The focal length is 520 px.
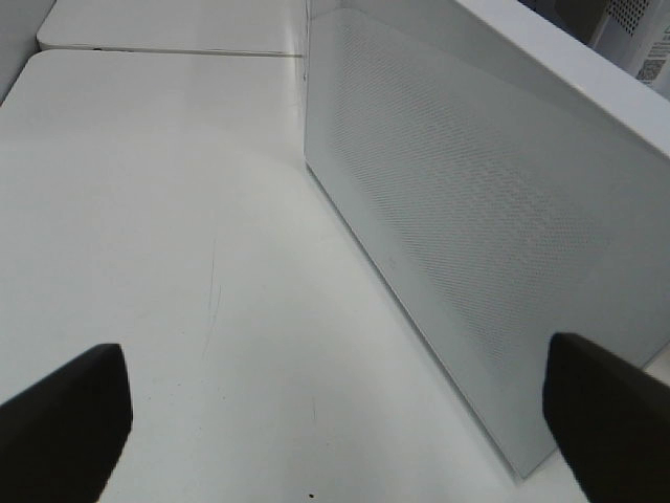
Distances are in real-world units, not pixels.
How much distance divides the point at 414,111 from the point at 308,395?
22.7 centimetres

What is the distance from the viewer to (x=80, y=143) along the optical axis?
56.9cm

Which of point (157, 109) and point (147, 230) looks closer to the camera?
point (147, 230)

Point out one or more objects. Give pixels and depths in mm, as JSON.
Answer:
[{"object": "white perforated panel", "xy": [471, 210], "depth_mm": 321}]

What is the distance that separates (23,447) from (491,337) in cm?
30.8

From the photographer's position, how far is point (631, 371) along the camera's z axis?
98 millimetres

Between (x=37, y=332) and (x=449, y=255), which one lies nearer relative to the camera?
(x=449, y=255)

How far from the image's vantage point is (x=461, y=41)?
0.931 ft

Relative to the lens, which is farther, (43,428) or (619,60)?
(619,60)

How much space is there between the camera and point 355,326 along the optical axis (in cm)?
44.3

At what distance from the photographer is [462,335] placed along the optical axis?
37.8cm

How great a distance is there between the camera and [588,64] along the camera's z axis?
24.1cm

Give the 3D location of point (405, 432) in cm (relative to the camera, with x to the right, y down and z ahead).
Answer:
(5.4, 15.2, 38.7)

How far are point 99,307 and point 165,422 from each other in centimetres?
12.1

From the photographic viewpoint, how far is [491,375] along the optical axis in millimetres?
360

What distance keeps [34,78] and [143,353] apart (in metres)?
0.422

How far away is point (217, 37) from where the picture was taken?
72.7cm

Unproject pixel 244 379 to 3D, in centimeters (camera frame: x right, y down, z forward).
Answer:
(-6.9, 11.8, 40.6)
